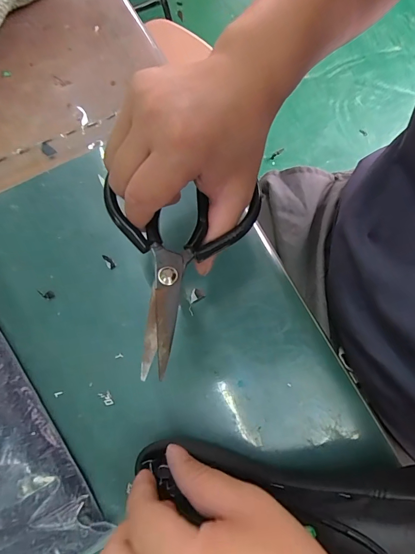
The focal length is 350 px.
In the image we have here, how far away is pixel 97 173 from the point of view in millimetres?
359

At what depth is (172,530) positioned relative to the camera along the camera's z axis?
0.175 metres

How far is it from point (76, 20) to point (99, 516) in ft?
1.714

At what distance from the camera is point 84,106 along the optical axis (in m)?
0.383

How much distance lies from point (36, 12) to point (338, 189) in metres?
0.416

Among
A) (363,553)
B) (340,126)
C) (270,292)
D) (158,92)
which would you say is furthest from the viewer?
(340,126)

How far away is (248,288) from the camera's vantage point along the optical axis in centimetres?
32.5

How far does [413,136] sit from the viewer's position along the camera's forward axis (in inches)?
10.54

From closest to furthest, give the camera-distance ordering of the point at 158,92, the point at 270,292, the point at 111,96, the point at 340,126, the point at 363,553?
the point at 158,92 < the point at 363,553 < the point at 270,292 < the point at 111,96 < the point at 340,126

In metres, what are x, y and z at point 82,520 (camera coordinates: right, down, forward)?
(-0.092, 0.179, 0.259)

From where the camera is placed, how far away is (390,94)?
4.319ft

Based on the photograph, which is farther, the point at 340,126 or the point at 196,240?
the point at 340,126

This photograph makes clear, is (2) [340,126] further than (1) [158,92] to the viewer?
Yes

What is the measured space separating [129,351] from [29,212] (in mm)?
172

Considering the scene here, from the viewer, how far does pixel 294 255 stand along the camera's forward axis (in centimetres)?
38.2

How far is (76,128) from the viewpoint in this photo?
1.245 feet

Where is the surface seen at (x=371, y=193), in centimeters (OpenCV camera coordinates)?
(14.9, -7.6, 32.1)

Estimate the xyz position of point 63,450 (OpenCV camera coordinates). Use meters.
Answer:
(-0.116, 0.139, 0.283)

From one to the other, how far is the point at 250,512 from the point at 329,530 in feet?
0.342

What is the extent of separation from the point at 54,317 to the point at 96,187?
135 mm

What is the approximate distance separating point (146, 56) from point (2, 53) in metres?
0.163

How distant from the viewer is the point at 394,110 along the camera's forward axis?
4.271 ft

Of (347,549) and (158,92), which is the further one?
(347,549)
